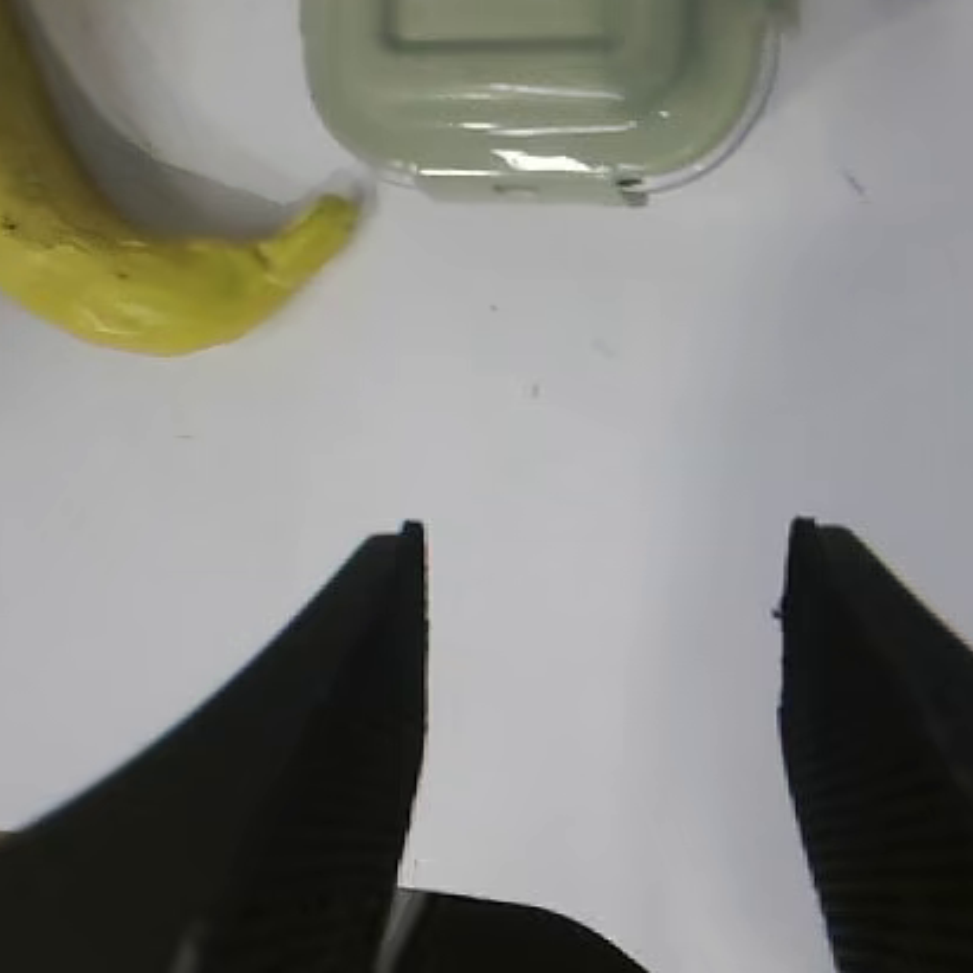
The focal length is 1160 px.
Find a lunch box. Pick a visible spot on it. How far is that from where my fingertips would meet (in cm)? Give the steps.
Where the fingertips would meet: pixel (597, 605), depth ≈ 12.1 cm
Lunch box: pixel (538, 3), depth ≈ 22.6 cm
Forward = object depth − fingertip depth = 22.6 − 12.1 = 10.5 cm
Right of the fingertips ≈ -1.2 cm
Down from the fingertips ≈ -9.5 cm
Distance = √(forward² + right² + down²) = √(10.5² + (-1.2)² + (-9.5)²) = 14.2 cm
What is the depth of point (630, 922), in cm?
29.4
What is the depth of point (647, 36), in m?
0.217
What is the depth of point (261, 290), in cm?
30.3
